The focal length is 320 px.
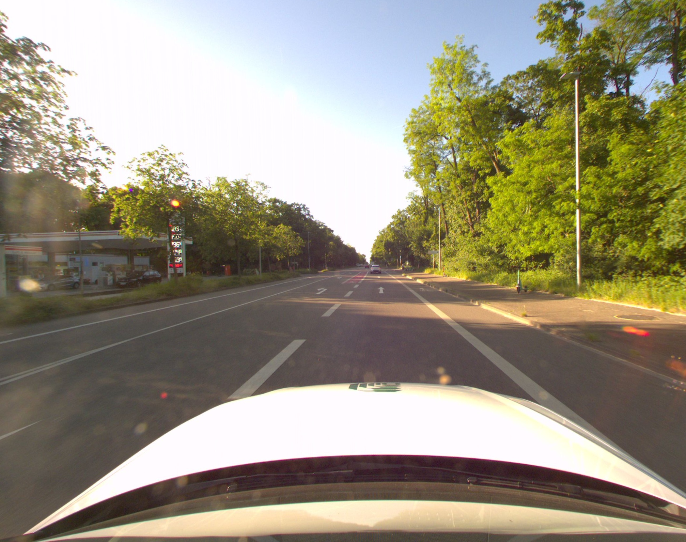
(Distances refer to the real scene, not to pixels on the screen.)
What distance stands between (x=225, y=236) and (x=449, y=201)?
26.7 metres

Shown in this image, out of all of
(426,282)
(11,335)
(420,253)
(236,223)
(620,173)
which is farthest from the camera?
(420,253)

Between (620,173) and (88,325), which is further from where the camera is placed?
(620,173)

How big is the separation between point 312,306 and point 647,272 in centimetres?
1267

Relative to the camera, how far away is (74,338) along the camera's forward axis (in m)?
8.24

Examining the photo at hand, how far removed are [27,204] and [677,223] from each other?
20.4 metres

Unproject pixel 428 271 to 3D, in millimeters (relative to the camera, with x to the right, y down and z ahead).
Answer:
(12177, -32, 43900)

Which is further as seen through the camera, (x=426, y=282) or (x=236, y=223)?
(x=236, y=223)

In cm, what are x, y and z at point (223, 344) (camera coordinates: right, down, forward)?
(-235, 143, 659)

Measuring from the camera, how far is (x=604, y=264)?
1151 cm

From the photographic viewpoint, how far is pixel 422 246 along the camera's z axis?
50096 millimetres

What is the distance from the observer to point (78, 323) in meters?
10.9

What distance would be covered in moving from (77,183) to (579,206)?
20.4m

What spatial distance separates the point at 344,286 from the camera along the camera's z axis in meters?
22.9

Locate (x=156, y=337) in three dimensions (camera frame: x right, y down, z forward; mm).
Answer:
(-4074, 1442, 7447)

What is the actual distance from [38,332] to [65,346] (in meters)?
3.28

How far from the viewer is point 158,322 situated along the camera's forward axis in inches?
388

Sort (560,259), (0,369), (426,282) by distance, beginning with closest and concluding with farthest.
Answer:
(0,369), (560,259), (426,282)

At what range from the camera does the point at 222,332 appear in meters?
7.87

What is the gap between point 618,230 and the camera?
1303 cm

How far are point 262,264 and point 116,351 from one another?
2323 inches

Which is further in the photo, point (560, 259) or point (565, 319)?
point (560, 259)

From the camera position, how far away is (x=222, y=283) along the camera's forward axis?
2696 centimetres
